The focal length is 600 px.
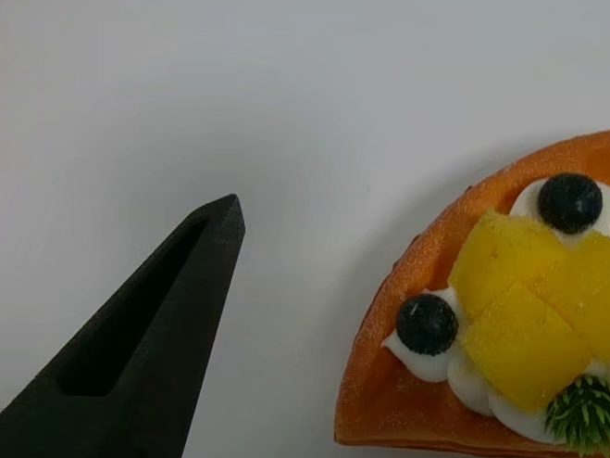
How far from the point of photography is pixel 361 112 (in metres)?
0.200

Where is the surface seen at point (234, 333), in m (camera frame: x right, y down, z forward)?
(-0.021, 0.033, 0.194)

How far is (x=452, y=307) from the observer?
13.1cm

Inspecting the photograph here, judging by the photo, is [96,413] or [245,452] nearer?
[96,413]

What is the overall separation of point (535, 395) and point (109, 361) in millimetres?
77

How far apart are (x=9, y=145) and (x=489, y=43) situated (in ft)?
0.575

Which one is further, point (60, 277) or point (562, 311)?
point (60, 277)

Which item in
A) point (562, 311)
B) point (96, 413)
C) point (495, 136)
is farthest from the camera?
point (495, 136)

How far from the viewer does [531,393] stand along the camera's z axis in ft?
0.370

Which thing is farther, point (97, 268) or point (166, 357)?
point (97, 268)

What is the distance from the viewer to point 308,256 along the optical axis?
0.193m

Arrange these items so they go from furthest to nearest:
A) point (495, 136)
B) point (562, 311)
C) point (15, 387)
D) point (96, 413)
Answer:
point (15, 387) → point (495, 136) → point (562, 311) → point (96, 413)

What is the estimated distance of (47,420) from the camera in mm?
80

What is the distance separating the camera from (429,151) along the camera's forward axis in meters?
0.189

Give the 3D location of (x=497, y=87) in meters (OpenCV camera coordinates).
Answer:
(0.063, -0.046, 0.187)

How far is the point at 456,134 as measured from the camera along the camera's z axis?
18.8 centimetres

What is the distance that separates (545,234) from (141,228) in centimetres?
14.0

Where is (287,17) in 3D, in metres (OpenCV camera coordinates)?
(-0.005, -0.075, 0.219)

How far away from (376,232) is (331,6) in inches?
3.35

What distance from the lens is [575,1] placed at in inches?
7.33

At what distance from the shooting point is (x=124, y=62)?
0.235 m

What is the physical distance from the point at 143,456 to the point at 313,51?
15.8cm

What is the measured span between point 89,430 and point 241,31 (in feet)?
0.569
